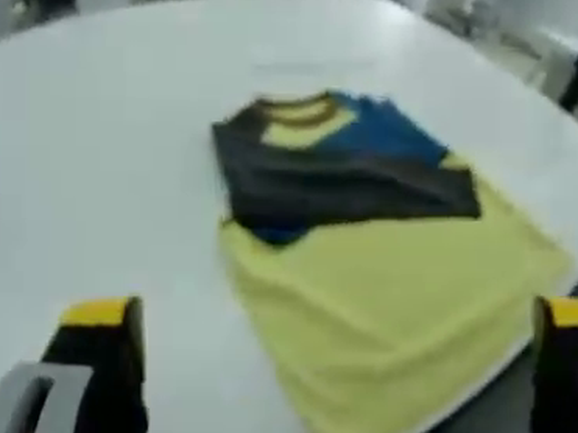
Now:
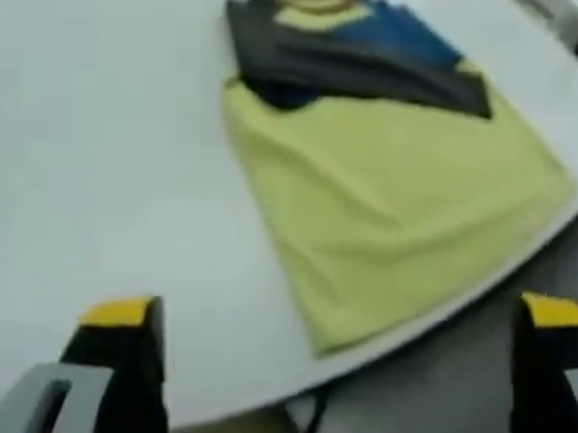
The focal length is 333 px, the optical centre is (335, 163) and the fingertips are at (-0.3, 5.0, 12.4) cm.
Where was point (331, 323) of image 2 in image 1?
out of view
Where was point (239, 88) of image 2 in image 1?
[233, 228]
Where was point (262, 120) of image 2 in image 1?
[257, 261]
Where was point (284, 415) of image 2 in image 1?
out of view
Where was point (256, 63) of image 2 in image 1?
[247, 196]
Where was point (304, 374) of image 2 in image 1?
out of view
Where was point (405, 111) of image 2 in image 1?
[395, 226]
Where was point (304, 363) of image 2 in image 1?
out of view
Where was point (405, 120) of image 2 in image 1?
[395, 236]
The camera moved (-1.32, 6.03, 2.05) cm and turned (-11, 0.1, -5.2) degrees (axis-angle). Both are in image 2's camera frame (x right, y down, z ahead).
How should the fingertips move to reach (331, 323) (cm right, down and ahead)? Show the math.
In image 1: out of view, so can't triangulate
Depth ≈ 19.5 cm
Right of the camera ≈ -0.2 cm
Down from the camera ≈ 10.2 cm
From the fingertips = (right, down, depth) − fingertips = (-0.2, 10.2, 19.5) − (-0.3, 5.0, 12.4) = (0.1, 5.2, 7.1) cm
If I closed now, would that point be between the fingertips? no
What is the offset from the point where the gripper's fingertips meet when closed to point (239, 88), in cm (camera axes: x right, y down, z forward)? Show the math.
In image 1: (233, 228)
Lens distortion: too large to triangulate
Depth ≈ 29.2 cm
Right of the camera ≈ -8.9 cm
Down from the camera ≈ -7.0 cm
From the fingertips = (right, down, depth) − fingertips = (-8.9, -7.0, 29.2) − (-0.3, 5.0, 12.4) = (-8.6, -12.0, 16.8) cm
If I closed now, would that point be between the fingertips? no
